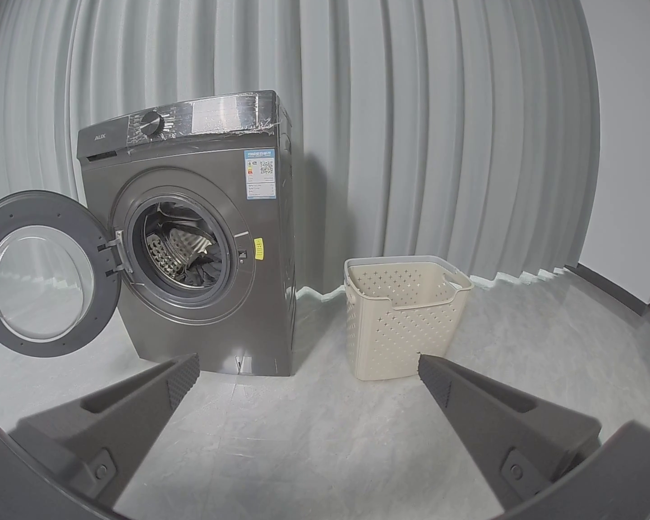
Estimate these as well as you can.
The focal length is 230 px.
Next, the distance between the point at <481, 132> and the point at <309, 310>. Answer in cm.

About 124.0 centimeters.

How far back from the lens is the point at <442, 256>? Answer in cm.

It's 122.5 centimeters away.

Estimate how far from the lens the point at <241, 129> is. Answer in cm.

The point at <241, 129> sits about 42.7 centimeters away.

